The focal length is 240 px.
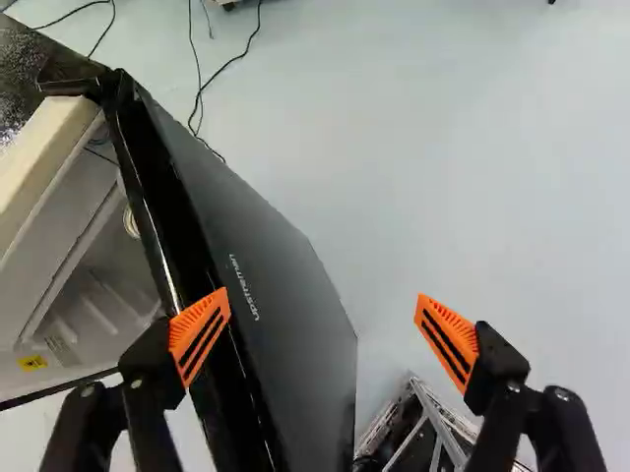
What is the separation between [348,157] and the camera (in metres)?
1.038

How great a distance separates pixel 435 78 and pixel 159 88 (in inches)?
56.36

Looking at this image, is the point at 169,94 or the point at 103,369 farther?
the point at 169,94

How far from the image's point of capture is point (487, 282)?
87.0 cm

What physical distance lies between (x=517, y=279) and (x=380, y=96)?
94.4cm

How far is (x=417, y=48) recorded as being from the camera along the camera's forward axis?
3.545 ft

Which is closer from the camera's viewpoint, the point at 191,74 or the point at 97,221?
the point at 97,221

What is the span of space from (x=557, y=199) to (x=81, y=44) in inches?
111.43

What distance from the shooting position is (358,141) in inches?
41.11

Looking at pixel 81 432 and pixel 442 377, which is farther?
pixel 442 377

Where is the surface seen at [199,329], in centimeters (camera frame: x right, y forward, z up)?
(-7.3, 13.7, -4.9)

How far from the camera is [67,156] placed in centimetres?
23.1

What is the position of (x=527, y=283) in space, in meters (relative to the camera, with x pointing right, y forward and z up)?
(0.736, 0.849, -0.137)

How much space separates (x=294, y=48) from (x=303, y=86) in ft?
0.773

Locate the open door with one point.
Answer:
(266, 261)

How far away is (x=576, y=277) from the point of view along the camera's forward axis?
0.828m

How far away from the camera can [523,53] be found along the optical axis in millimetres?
1004

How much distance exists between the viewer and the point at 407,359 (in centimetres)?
85.2
